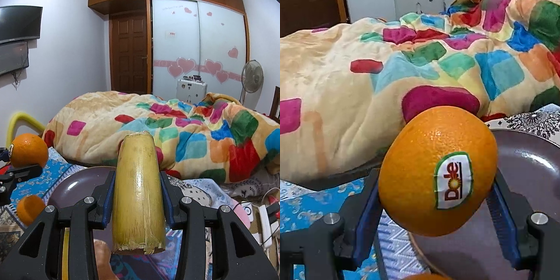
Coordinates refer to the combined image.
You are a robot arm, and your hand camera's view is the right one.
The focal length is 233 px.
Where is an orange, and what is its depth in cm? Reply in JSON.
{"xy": [439, 170], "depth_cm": 8.3}
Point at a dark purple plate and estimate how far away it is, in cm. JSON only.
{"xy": [541, 173], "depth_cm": 23.6}
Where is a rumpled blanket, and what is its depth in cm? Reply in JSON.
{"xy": [398, 68], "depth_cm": 48.1}
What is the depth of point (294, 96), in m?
0.451
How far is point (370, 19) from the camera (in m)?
0.912
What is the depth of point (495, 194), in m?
0.092
